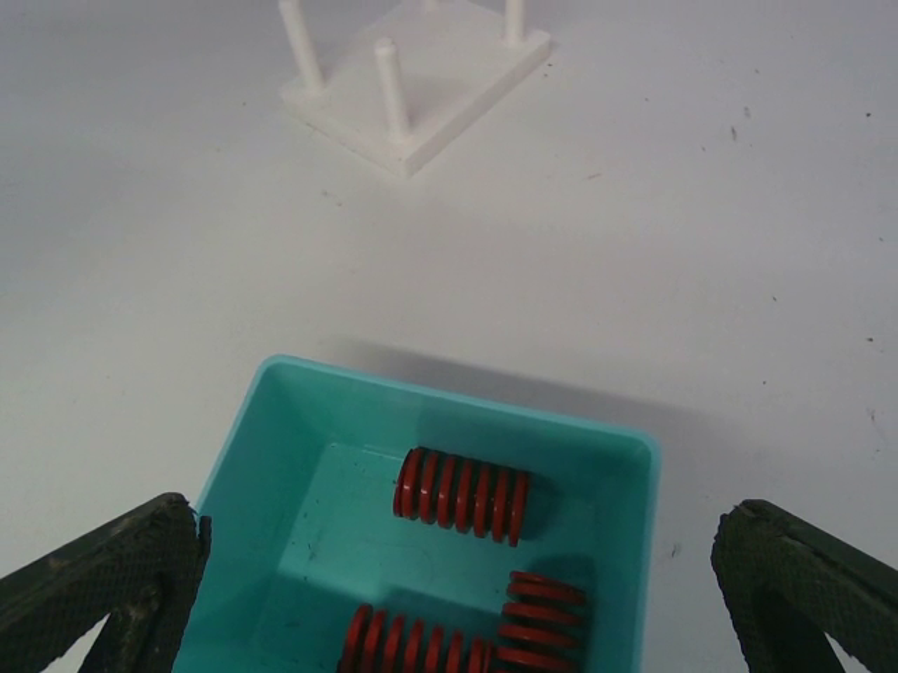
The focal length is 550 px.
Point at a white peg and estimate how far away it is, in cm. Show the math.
Position in the image: (385, 49)
Opposite edges: (384, 38), (401, 140)
Apparent size = sqrt((401 - 384)^2 + (140 - 38)^2) = 103 px
Actual size: about 6.1 cm
Distance from the camera = focal length * actual size / apparent size = 550 * 6.1 / 103 = 32.6 cm
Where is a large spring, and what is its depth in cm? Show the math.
Position in the image: (540, 631)
Opposite edges: (502, 616), (581, 629)
Apparent size = sqrt((581 - 502)^2 + (629 - 616)^2) = 80 px
Actual size: about 2.9 cm
Distance from the camera = focal length * actual size / apparent size = 550 * 2.9 / 80 = 19.9 cm
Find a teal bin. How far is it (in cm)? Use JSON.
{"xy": [310, 543], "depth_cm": 23.8}
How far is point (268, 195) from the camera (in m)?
0.351
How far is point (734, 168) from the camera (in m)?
0.336
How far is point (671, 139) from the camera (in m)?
0.352
